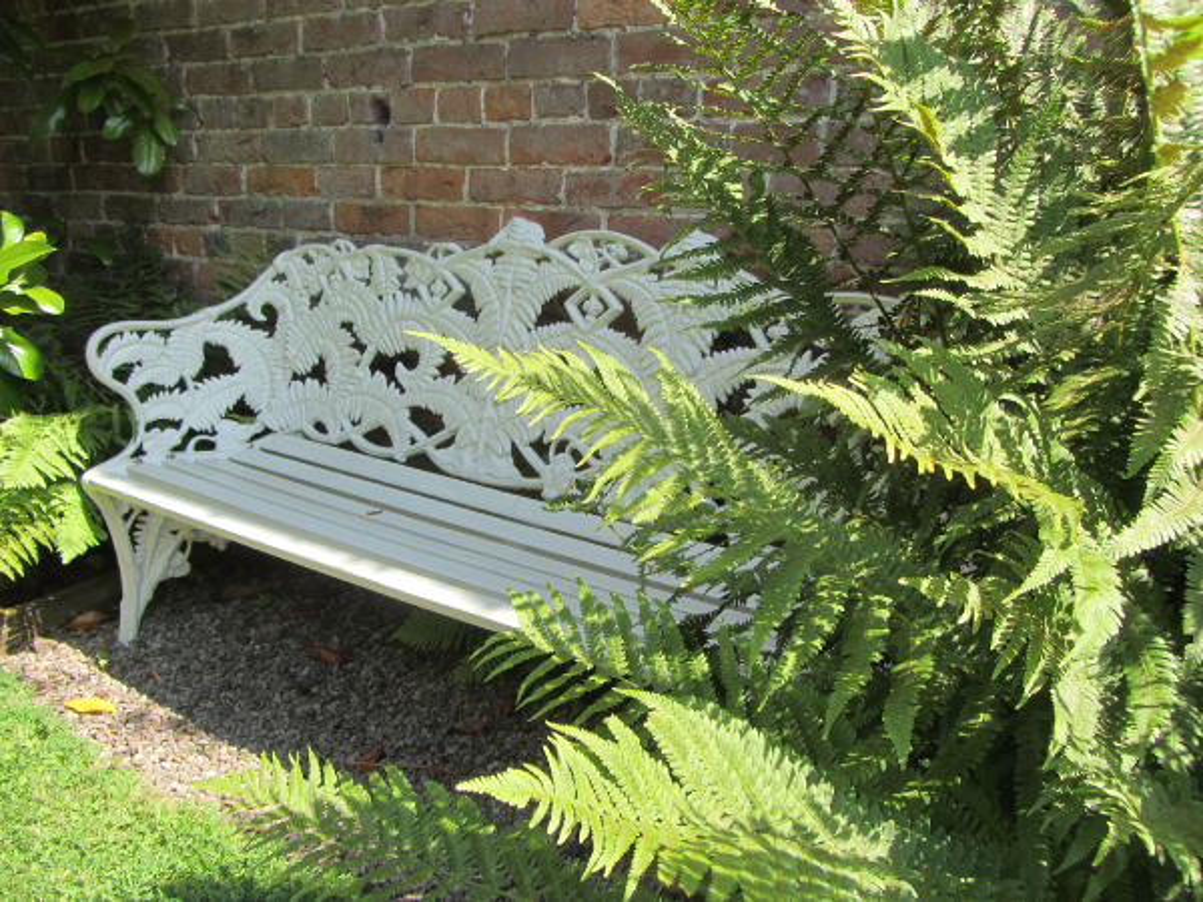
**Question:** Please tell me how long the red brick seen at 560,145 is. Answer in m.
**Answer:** 0.23 m

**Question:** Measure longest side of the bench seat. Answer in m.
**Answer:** 1.35 m

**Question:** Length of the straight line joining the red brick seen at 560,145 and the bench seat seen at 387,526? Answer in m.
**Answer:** 1.01 m

